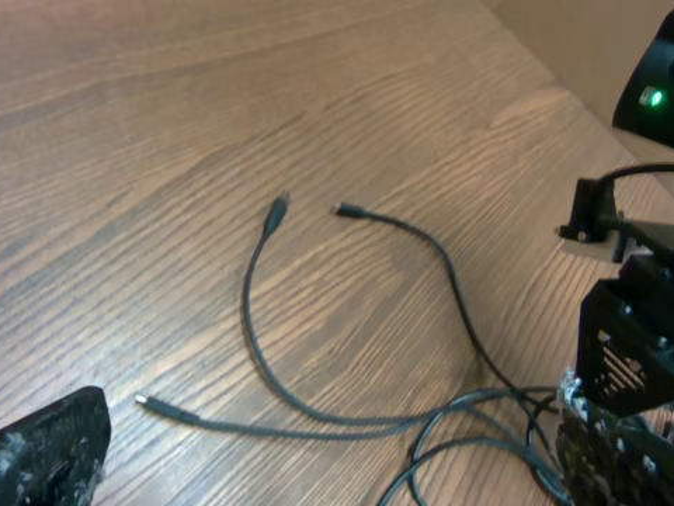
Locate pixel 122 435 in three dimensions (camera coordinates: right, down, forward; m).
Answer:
(-0.128, 0.109, 0.273)

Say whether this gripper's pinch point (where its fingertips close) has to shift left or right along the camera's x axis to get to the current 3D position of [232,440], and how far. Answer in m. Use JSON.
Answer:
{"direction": "left", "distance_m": 0.068}

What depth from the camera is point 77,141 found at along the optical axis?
349mm

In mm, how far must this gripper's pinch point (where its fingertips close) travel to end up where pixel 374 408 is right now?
266

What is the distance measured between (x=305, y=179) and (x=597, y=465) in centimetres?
36.6

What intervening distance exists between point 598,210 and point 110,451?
32.9 cm

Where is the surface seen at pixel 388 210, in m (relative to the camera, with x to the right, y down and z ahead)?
(0.050, -0.042, 0.447)

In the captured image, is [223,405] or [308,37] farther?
[308,37]

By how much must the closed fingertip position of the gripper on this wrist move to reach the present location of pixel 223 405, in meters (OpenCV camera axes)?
(-0.075, 0.068, 0.209)

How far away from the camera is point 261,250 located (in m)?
0.369

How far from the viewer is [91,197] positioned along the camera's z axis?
333 millimetres

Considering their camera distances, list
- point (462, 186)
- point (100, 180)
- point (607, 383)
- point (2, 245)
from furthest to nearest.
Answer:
1. point (462, 186)
2. point (100, 180)
3. point (2, 245)
4. point (607, 383)

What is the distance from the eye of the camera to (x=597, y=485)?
0.270 ft

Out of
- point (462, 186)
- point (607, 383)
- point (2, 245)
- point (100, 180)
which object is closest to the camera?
point (607, 383)

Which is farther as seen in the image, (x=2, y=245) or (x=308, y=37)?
(x=308, y=37)

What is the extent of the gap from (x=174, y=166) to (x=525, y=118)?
1.622 feet

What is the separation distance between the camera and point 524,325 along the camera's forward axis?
17.69 inches

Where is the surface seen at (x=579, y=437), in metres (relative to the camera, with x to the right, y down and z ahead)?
(0.047, 0.036, 0.087)

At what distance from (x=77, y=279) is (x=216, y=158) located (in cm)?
15.0

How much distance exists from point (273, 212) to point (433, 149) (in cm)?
22.6

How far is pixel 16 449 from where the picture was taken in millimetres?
69

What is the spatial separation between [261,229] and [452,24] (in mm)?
501

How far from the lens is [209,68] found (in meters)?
0.439

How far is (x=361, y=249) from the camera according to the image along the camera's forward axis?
0.411 metres

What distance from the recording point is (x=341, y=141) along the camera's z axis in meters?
0.465

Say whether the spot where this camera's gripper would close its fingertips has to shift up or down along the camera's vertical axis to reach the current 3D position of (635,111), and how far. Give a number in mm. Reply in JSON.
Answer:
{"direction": "up", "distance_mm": 105}

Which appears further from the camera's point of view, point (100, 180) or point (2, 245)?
point (100, 180)
